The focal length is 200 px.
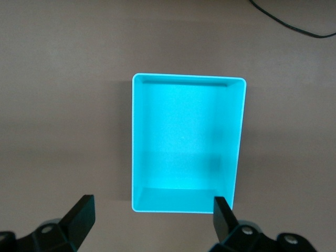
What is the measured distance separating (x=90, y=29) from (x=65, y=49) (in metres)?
0.07

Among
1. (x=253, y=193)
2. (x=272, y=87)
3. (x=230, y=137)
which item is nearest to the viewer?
(x=230, y=137)

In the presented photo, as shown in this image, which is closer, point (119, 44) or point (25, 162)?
point (119, 44)

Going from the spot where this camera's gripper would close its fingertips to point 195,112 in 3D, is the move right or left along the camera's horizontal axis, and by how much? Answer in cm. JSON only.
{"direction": "right", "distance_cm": 7.3}

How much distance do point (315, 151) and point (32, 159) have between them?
2.355 feet

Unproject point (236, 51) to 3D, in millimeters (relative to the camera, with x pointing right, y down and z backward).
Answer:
(156, -174, -468)

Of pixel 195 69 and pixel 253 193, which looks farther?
pixel 253 193

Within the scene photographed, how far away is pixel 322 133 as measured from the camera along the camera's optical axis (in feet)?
1.67

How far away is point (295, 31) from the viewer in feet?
1.52

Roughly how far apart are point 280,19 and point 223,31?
0.427 ft

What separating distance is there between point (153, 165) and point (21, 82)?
369mm

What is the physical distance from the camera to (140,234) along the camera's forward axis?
0.55 meters

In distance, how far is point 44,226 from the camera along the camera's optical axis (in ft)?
0.35

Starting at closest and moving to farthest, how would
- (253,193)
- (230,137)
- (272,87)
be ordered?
(230,137)
(272,87)
(253,193)

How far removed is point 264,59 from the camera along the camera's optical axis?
47.2 centimetres

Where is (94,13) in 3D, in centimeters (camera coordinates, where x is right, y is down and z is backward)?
(-16.7, -25.1, -44.8)

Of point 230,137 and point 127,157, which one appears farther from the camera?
point 127,157

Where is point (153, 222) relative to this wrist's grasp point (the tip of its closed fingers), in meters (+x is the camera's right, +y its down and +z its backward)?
(-0.032, 0.200, -0.382)

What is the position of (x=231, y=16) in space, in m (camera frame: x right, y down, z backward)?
(0.141, -0.250, -0.454)

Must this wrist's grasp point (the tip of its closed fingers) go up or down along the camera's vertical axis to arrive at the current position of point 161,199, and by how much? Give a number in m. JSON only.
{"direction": "down", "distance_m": 0.112}

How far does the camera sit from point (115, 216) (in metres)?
0.54

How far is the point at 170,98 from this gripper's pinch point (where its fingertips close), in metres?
0.34

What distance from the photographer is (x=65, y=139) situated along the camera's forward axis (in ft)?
1.64

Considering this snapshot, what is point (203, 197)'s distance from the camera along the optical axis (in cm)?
49.5

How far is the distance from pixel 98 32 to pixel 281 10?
0.42 meters

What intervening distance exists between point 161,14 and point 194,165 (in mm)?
364

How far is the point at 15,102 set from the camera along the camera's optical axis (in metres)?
0.48
